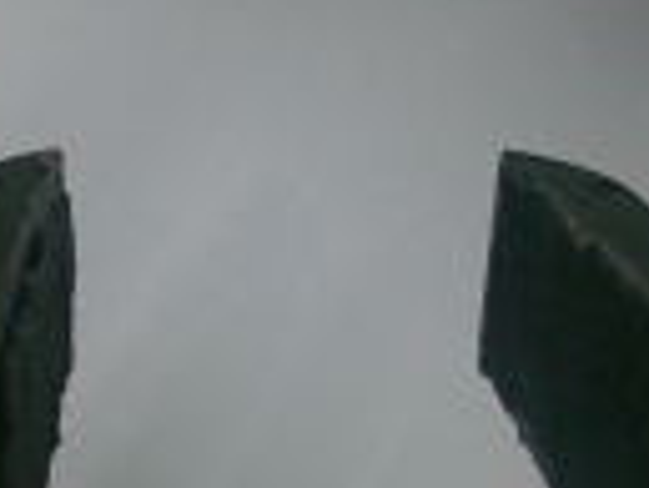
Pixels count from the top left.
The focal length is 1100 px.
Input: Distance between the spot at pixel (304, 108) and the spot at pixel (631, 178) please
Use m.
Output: The distance is about 0.077 metres.
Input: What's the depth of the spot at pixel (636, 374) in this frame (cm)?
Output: The camera is 8.2 centimetres from the spot at pixel (636, 374).
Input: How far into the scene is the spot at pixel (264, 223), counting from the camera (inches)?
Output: I'd say 9.1 inches.
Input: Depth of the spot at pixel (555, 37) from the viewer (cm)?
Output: That's 28.3 centimetres.
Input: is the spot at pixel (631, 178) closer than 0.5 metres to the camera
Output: Yes
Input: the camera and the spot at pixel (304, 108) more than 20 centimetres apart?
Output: Yes
